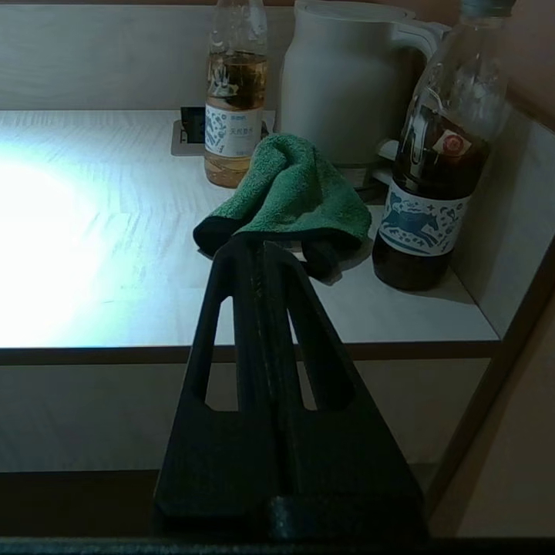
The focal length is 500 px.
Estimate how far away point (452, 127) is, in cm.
34.9
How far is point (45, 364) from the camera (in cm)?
38.0
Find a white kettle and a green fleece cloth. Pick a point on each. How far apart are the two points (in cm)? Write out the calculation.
White kettle: at (349, 83), depth ≈ 47.8 cm
Green fleece cloth: at (294, 203), depth ≈ 43.9 cm
Offset across the image ≈ 13.6 cm
Depth offset = 47.8 - 43.9 = 3.9 cm
Distance = sqrt(offset across the image^2 + depth offset^2) = sqrt(13.6^2 + 3.9^2) = 14.1 cm
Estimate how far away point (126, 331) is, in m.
0.39
